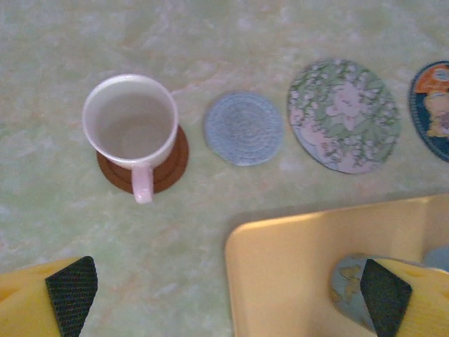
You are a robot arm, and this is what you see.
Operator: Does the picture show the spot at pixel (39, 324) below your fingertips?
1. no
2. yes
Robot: 2
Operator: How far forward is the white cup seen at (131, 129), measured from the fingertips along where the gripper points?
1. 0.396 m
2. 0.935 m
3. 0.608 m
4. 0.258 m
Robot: 4
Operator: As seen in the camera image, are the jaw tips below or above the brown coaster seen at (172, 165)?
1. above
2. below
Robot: 2
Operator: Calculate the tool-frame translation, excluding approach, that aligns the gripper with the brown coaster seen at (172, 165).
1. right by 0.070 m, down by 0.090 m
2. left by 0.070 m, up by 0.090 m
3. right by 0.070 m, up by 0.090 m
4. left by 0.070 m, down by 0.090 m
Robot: 4
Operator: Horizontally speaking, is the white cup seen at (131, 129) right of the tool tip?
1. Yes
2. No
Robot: 2
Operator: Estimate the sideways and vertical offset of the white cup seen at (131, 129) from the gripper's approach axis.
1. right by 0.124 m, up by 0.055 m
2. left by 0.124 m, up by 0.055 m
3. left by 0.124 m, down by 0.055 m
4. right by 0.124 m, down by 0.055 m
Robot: 3
